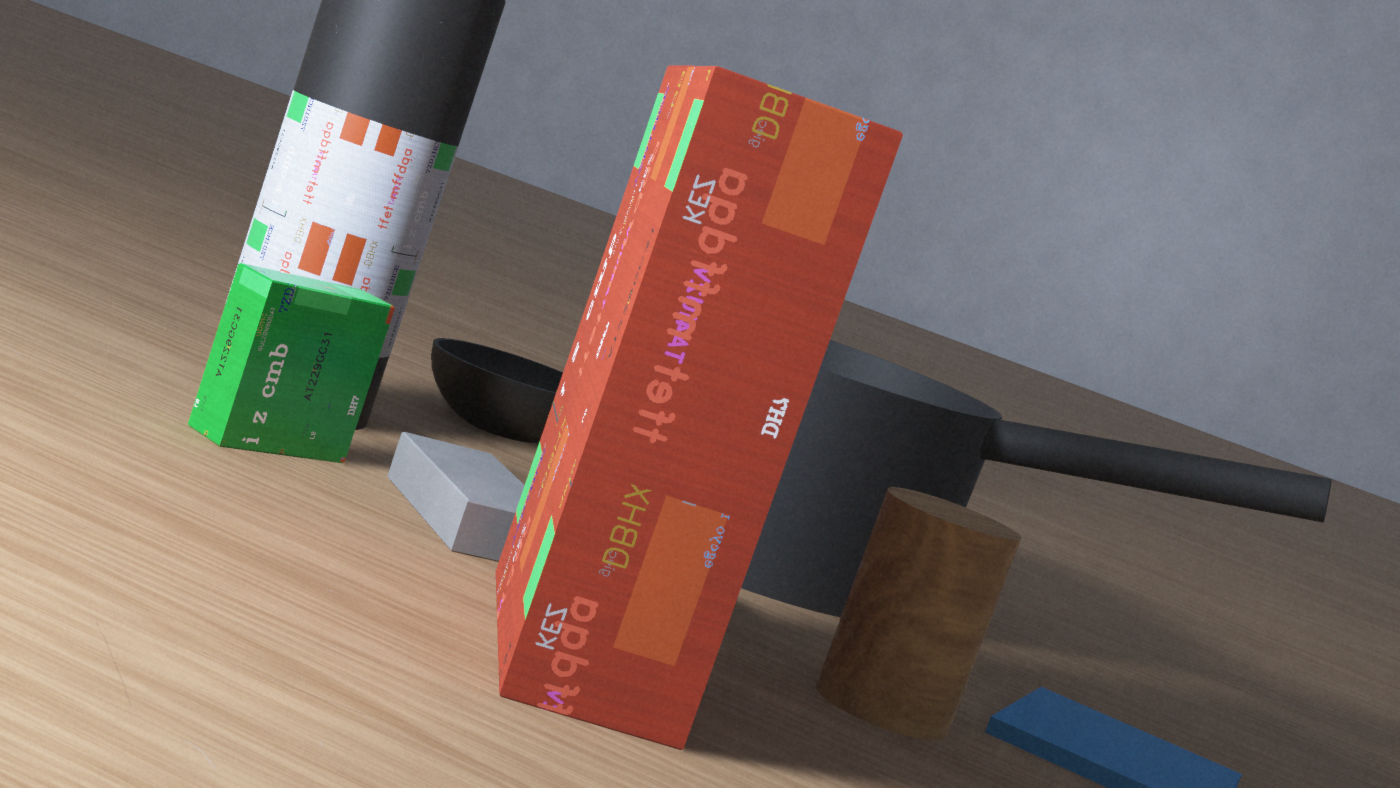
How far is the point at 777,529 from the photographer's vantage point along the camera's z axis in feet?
3.084

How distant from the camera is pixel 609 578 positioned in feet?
2.136

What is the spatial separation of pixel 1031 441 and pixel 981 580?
213mm

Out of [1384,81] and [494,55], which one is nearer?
[1384,81]

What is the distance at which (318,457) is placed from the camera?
0.902 metres

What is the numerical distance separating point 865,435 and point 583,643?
1.026 ft

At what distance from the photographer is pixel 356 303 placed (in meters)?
0.888

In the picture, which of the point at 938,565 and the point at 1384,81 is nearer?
the point at 938,565

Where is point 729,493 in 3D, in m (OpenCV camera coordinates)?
(0.010, 0.034, 0.651)

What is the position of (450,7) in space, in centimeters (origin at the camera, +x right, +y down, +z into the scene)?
(-12.3, -19.0, 94.9)

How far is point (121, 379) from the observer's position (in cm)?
92.8

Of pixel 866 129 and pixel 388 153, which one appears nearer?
pixel 866 129

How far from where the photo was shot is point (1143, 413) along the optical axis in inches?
136.58

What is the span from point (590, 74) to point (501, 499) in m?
3.142

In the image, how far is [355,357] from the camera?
89.8 cm

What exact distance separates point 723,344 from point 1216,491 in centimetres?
39.7

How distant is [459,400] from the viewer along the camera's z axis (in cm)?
110.4
